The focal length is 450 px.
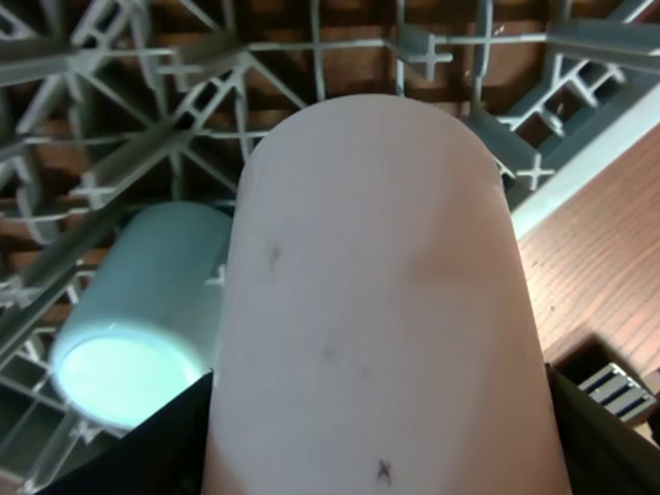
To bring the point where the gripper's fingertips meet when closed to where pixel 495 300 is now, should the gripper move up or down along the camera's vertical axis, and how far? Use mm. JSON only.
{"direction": "up", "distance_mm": 25}

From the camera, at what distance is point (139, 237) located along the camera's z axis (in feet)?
0.66

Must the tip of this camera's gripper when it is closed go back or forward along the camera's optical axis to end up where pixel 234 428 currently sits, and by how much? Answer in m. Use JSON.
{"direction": "back", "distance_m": 0.022}

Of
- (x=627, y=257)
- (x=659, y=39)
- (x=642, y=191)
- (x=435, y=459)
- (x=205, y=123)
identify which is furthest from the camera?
(x=627, y=257)

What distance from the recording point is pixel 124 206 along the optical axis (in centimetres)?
23.7

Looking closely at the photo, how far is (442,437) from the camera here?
6.3cm

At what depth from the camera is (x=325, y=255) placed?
7.9 centimetres

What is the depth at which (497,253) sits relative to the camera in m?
0.09

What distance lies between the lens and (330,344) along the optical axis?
0.07m

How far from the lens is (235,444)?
71mm

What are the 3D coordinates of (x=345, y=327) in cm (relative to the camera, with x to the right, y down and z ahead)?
(0.3, 1.3, 7.1)

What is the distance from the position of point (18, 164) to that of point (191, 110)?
0.299ft

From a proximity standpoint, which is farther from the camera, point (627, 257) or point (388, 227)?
point (627, 257)

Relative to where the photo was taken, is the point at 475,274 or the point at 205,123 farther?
the point at 205,123

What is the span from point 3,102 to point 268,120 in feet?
0.40

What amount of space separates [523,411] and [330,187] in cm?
5.2

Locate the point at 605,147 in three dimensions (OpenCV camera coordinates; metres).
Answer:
(0.133, -0.048, 0.203)

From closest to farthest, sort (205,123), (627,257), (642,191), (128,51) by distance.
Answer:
(128,51)
(205,123)
(642,191)
(627,257)

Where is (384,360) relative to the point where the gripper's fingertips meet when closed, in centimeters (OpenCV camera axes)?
(0.0, -1.7, -2.7)

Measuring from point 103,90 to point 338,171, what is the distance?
6.78 inches

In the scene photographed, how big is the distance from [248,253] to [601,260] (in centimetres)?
26.0

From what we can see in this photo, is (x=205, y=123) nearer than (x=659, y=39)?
No

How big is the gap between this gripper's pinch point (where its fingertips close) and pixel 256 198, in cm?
5.1

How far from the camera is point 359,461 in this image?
2.43 inches

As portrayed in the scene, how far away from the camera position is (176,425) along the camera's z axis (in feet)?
0.24

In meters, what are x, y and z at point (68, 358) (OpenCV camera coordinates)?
(-0.093, 0.040, 0.167)

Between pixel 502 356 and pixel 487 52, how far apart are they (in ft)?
0.53
